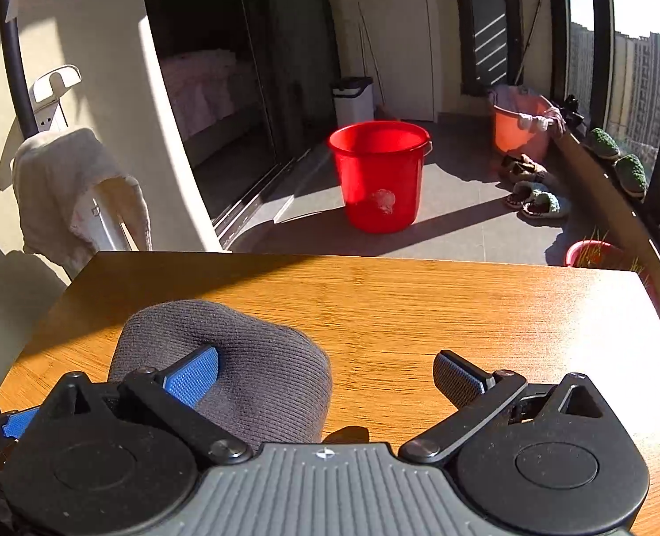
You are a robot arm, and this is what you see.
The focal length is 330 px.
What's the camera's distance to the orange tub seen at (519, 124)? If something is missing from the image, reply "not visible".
132.4 centimetres

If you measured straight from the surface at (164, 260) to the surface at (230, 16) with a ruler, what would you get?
163.2 centimetres

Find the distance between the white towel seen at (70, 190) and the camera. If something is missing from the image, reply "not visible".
29.5 centimetres

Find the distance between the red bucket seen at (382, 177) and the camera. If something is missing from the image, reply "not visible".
101.9 centimetres

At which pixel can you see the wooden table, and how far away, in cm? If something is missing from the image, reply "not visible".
(411, 309), 22.3 centimetres

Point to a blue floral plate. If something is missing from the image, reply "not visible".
not visible

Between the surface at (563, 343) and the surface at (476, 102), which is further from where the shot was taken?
the surface at (476, 102)

